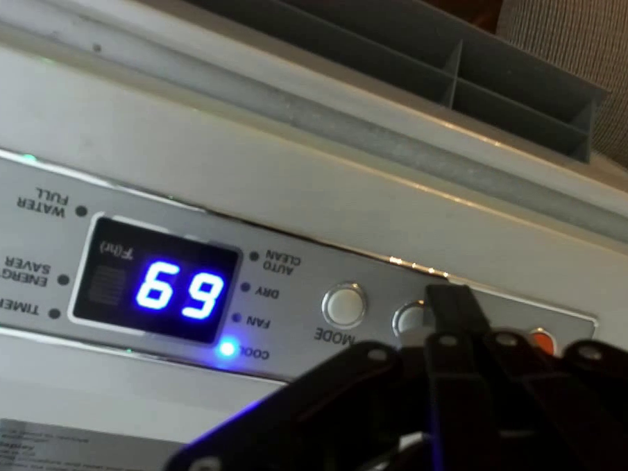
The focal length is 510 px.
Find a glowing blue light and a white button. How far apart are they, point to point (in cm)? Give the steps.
Glowing blue light: at (228, 347), depth ≈ 16.1 cm
White button: at (345, 300), depth ≈ 16.7 cm
Difference in the image plane ≈ 4.0 cm
Depth difference = 16.7 − 16.1 = 0.6 cm
Total distance = √(difference in the image plane² + depth difference²) = √(4.0² + 0.6²) = 4.0 cm
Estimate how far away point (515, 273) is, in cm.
18.4
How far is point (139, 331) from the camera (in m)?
0.153
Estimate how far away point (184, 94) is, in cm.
15.0
